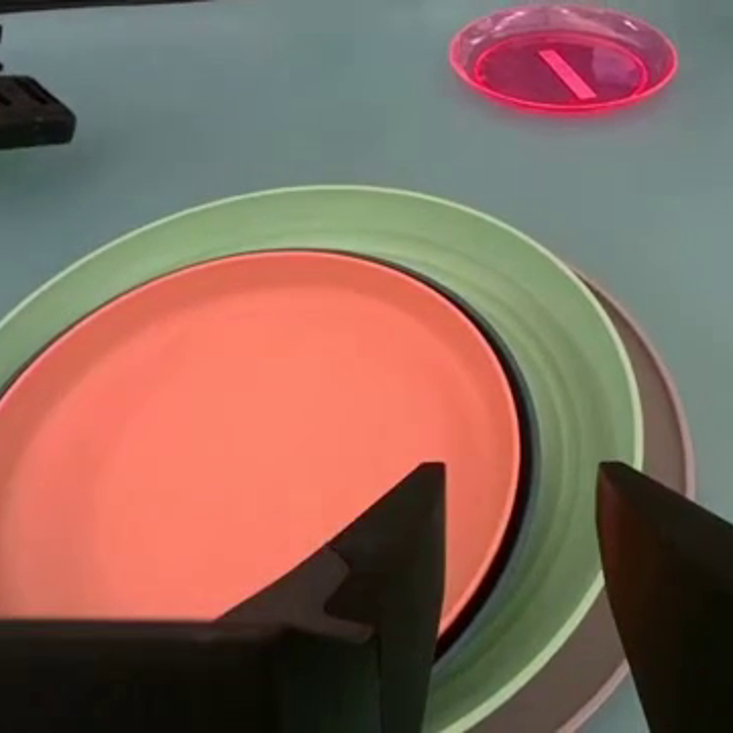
**Question:** Compute the distance along the gripper's forward axis from the finger tips to the light green plate seen at <414, 231>.
**Answer:** approximately 21.6 cm

**Question:** Please state the horizontal and vertical adjustment that aligns the gripper's axis with the light green plate seen at <414, 231>.
**Answer:** 3.1 cm to the left, 1.3 cm up

